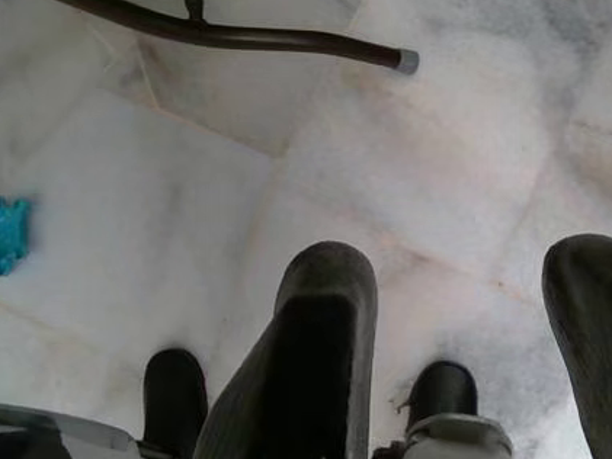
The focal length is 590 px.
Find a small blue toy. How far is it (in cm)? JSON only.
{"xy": [5, 222], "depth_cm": 66.9}
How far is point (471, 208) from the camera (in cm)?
63.8
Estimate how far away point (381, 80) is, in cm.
66.0
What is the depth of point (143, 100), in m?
0.675
